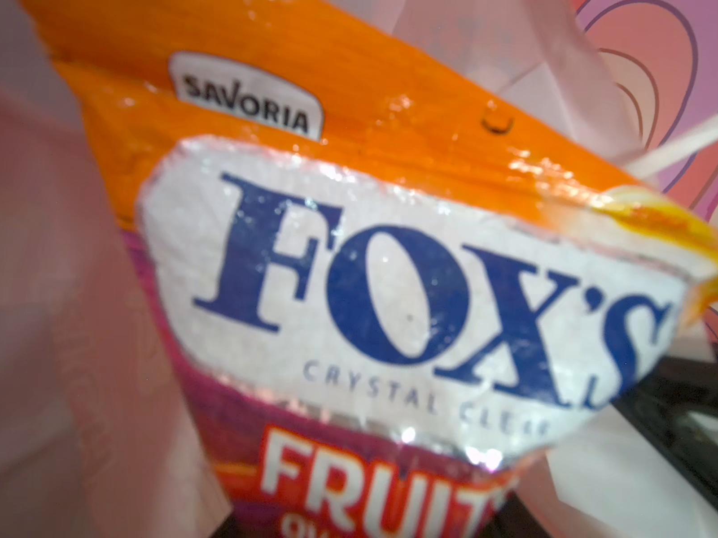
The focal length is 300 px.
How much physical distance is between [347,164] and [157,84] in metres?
0.033

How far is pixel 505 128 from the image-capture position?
48 millimetres

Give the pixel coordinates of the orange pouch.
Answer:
(407, 288)

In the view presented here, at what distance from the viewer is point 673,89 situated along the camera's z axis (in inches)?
12.60

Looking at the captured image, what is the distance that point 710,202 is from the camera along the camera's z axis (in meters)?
0.332

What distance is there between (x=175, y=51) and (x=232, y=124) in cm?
1.2

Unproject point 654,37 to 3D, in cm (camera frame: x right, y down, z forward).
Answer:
(33.2, -24.3, 31.6)

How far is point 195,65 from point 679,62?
0.492 meters

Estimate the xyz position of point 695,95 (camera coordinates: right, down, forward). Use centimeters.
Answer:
(36.8, -17.8, 30.7)

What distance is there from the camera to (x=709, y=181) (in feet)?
1.066

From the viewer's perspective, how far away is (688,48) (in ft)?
0.975

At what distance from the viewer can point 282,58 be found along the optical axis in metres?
0.048

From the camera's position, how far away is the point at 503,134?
0.049 metres

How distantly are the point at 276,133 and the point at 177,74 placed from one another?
0.017 metres

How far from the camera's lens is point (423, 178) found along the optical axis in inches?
1.96
